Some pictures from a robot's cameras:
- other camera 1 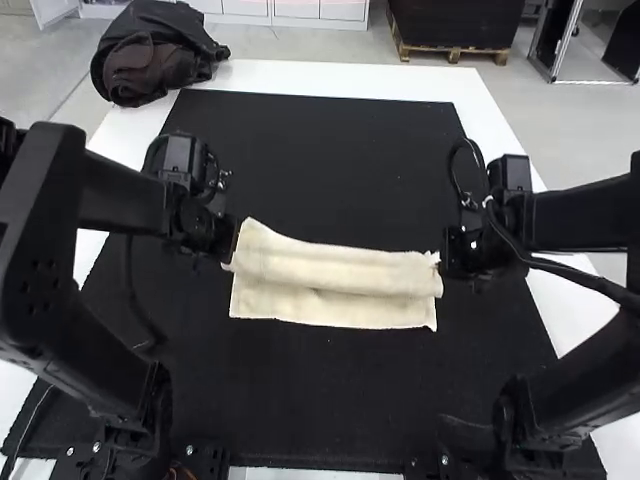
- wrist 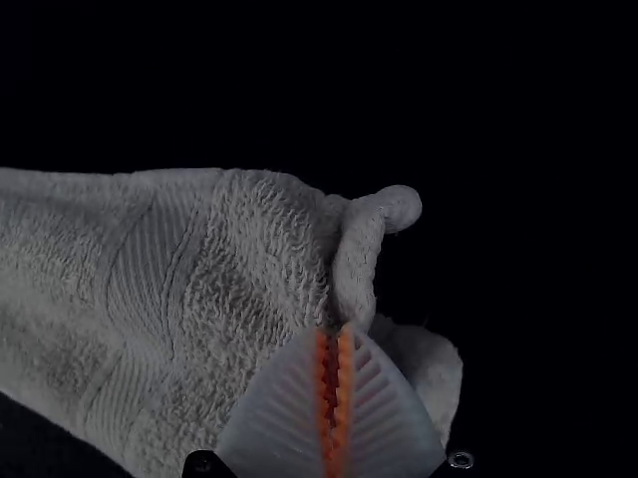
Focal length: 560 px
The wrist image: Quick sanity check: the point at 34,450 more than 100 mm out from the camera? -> Yes.
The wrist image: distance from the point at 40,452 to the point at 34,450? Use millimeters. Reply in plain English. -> Best guess: 5 mm.
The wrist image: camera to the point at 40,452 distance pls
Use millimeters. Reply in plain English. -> About 236 mm from the camera.
